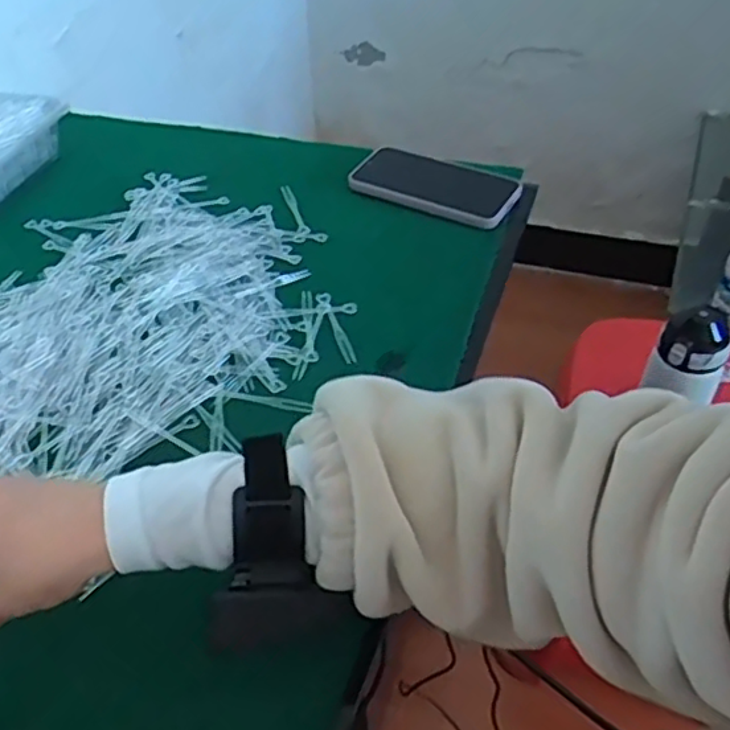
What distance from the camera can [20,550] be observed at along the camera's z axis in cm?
34.8

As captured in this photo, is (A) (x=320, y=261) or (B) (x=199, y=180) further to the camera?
(B) (x=199, y=180)

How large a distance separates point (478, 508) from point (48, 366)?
370 millimetres

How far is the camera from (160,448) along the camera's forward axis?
0.506 metres

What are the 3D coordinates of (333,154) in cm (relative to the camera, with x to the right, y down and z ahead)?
(-3.3, -22.1, 77.1)

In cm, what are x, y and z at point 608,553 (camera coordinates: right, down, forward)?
(10.2, 7.9, 32.1)

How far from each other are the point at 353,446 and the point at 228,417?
20.1 centimetres

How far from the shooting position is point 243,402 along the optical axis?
0.539 meters

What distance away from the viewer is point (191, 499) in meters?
0.356

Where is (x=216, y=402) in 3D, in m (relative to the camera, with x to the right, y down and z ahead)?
(-0.110, 0.028, 0.538)

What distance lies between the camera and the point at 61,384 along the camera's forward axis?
0.551m

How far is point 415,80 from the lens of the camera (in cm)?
155.6

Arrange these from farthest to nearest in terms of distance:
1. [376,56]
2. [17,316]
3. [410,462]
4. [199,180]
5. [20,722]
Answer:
[376,56]
[199,180]
[17,316]
[20,722]
[410,462]

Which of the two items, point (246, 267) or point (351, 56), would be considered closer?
point (246, 267)

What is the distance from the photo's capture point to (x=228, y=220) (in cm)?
68.6

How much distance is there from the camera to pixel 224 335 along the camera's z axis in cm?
58.0

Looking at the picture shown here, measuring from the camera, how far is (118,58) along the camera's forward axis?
1548mm

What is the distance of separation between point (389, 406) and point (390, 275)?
275mm

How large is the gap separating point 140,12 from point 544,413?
1.486 meters

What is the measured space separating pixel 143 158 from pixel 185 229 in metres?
0.160

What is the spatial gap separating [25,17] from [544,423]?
2.700 ft

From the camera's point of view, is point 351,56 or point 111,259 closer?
point 111,259

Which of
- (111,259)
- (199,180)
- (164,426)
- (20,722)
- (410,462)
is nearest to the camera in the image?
(410,462)
